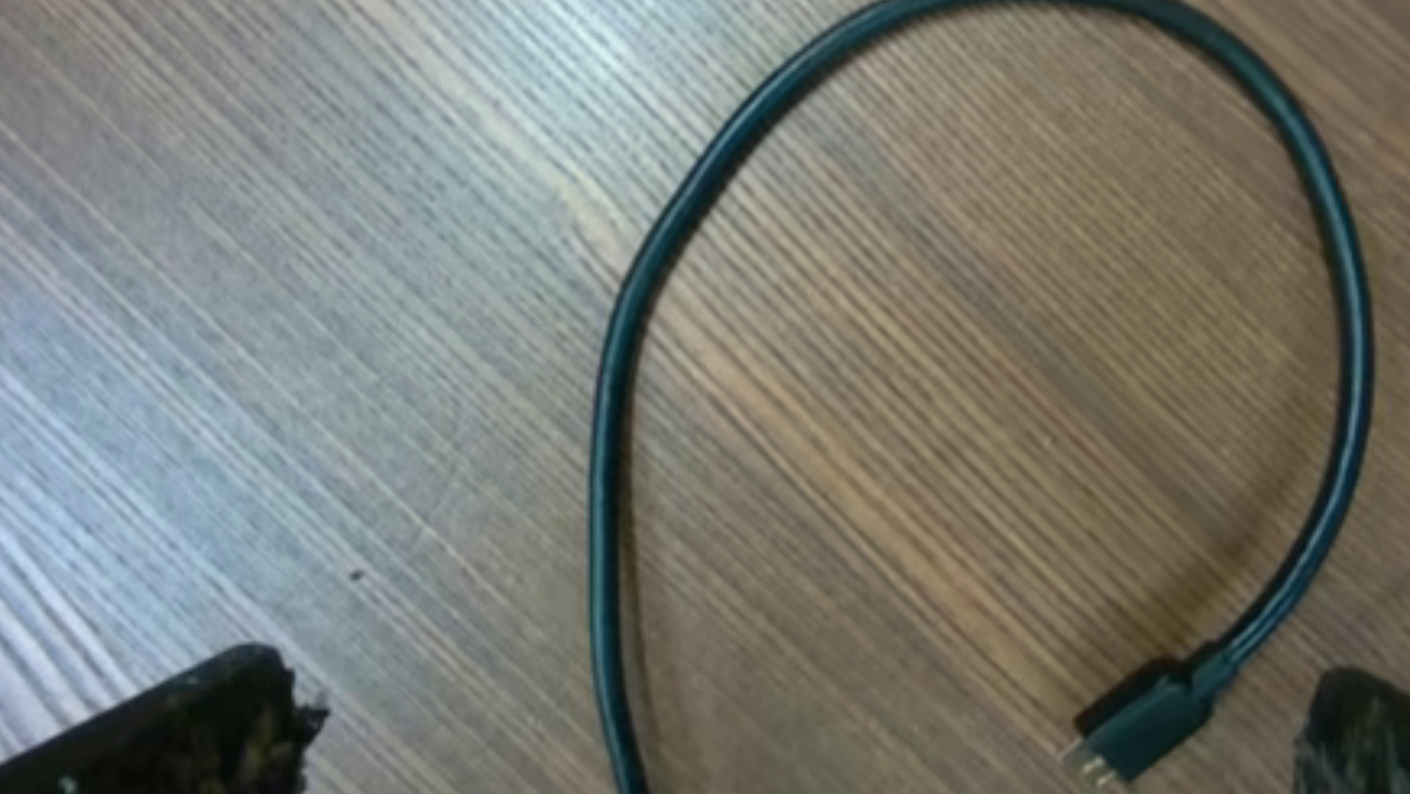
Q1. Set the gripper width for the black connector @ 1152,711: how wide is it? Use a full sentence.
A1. The width of the black connector @ 1152,711 is 14mm.

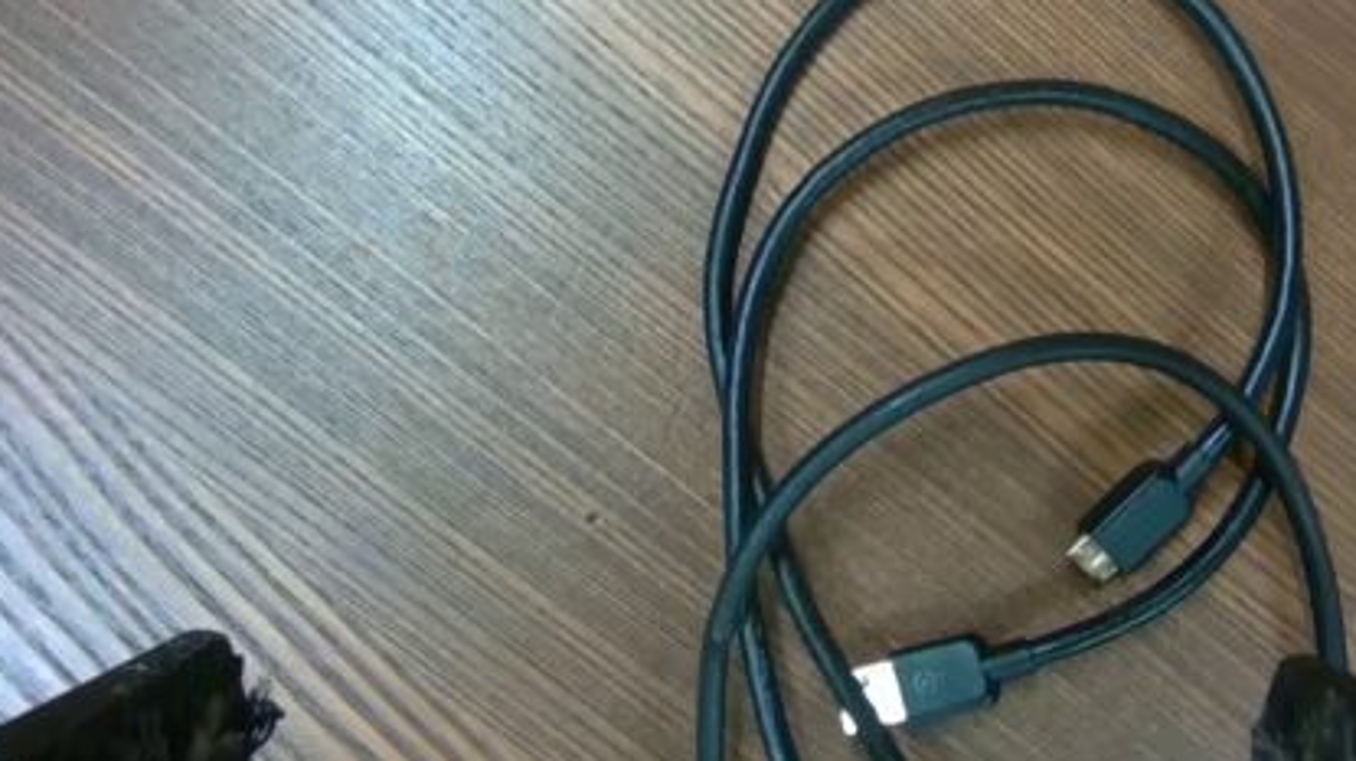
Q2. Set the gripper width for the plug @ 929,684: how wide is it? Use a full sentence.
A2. The width of the plug @ 929,684 is 15mm.

